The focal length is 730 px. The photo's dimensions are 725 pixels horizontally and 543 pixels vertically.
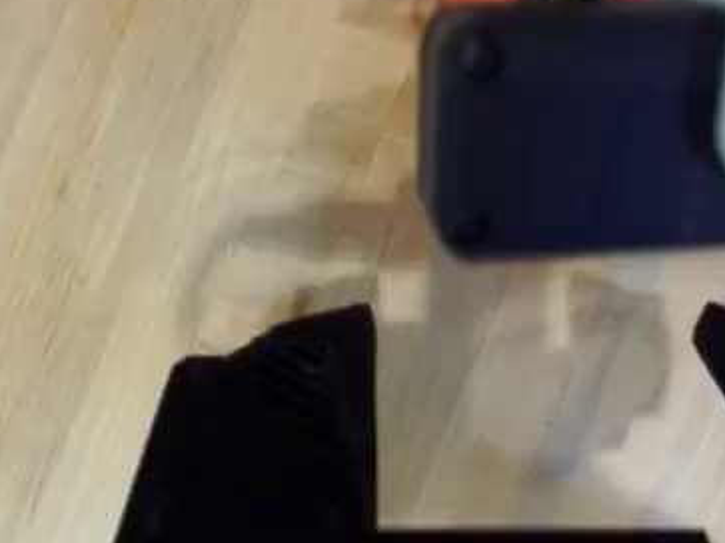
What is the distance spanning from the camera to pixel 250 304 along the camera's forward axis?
385 millimetres

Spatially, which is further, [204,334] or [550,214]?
[204,334]

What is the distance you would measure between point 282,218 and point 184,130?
0.231 ft

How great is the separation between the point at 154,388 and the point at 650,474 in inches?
10.30

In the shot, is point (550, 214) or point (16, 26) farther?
point (16, 26)

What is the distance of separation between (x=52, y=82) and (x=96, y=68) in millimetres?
25

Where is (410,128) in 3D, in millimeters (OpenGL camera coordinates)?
(25, 75, -382)

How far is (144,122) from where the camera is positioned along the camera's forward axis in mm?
390

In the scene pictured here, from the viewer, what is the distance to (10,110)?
394 mm

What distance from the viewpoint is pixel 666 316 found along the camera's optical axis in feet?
1.224

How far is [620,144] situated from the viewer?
4.00 inches

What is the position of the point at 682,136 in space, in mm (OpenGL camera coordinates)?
(45, 19, -102)

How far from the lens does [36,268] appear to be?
15.40 inches

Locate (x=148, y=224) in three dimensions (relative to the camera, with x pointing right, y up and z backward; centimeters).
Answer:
(-11.4, 2.5, -38.9)

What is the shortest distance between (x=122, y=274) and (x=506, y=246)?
0.319m

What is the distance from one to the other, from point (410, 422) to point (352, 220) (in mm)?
110

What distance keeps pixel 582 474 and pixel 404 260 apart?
14.3cm

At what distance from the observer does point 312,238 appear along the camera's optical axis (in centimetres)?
38.4

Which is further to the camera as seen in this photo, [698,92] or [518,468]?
[518,468]

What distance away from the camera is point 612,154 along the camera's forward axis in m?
0.102

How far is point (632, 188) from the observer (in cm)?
10.4
